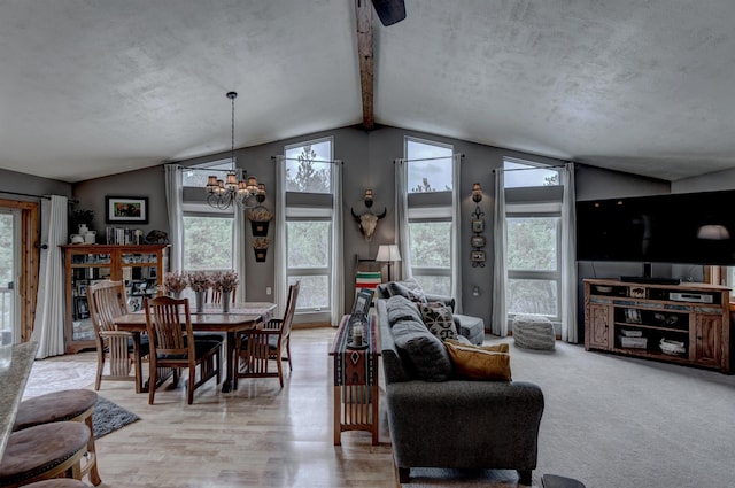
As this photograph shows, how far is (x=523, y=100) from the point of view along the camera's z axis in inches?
151

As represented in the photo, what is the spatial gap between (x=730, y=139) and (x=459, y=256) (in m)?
3.35

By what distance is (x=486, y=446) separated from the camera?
2.07 m

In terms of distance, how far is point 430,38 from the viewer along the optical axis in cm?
324

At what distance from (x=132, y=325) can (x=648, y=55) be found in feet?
16.6

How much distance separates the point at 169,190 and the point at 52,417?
427cm

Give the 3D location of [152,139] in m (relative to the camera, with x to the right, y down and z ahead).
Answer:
(-2.85, -1.38, 4.42)

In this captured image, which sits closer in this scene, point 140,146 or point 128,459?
point 128,459

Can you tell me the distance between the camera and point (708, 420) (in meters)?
2.82

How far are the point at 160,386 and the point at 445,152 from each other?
5.37m

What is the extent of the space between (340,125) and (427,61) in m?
2.60

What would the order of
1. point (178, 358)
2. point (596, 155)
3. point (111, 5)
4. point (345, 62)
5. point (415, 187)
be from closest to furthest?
1. point (111, 5)
2. point (178, 358)
3. point (345, 62)
4. point (596, 155)
5. point (415, 187)

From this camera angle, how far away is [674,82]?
2.84 m

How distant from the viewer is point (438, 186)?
19.5 ft

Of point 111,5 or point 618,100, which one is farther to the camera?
point 618,100

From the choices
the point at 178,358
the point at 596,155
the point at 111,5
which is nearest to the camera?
the point at 111,5

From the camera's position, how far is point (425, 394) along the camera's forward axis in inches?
82.2

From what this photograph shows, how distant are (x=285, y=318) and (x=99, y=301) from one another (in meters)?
1.99

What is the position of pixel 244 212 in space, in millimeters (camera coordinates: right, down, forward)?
(-2087, -524, 5648)

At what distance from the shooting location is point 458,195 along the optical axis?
572cm

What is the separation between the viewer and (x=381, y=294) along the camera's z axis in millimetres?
4660

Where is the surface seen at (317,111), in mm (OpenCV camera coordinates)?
(-756, -1998, 5055)

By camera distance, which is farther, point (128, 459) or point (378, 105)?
point (378, 105)
